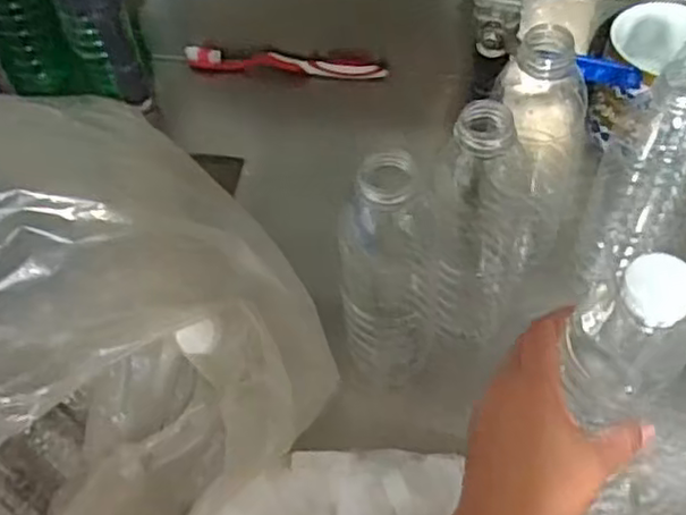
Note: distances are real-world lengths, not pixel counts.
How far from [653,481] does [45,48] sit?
0.613 m

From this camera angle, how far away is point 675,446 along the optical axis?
1.635 feet

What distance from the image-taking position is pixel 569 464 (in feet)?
1.192

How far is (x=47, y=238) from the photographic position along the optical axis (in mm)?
456

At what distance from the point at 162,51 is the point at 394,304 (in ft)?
1.354

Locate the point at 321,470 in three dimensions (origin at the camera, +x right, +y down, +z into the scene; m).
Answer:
(-0.012, 0.124, 0.441)

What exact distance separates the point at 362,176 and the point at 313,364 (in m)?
0.153

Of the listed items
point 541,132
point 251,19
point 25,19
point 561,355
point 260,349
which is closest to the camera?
point 561,355

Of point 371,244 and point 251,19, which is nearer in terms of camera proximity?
point 371,244

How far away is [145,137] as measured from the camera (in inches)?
21.31

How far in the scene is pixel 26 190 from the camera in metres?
0.454

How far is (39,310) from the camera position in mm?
485

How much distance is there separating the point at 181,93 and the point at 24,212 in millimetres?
347

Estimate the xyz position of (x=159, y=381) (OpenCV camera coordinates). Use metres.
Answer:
(-0.134, 0.091, 0.560)

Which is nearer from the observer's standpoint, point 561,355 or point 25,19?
point 561,355

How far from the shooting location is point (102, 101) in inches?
23.69

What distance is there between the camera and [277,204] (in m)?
0.860

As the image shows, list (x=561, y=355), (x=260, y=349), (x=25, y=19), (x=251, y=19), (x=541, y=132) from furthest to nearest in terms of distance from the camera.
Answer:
(x=251, y=19) → (x=25, y=19) → (x=541, y=132) → (x=260, y=349) → (x=561, y=355)

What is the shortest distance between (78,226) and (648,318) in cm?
32.5

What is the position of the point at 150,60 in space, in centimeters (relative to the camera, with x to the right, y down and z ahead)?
(-18.4, -18.8, 73.3)

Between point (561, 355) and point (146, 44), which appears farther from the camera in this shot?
point (146, 44)

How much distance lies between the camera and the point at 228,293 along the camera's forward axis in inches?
20.71

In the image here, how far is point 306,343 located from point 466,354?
0.414 feet
